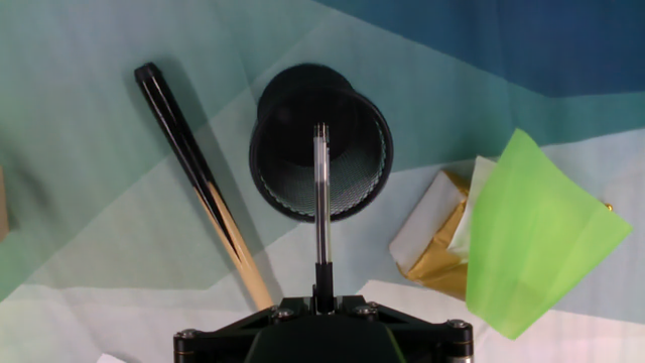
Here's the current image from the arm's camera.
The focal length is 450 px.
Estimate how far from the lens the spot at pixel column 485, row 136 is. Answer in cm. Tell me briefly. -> About 39.5 cm from the camera.
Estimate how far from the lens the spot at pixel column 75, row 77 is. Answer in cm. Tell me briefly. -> About 33.4 cm from the camera.
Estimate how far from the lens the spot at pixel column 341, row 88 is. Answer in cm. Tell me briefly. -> About 27.3 cm from the camera.
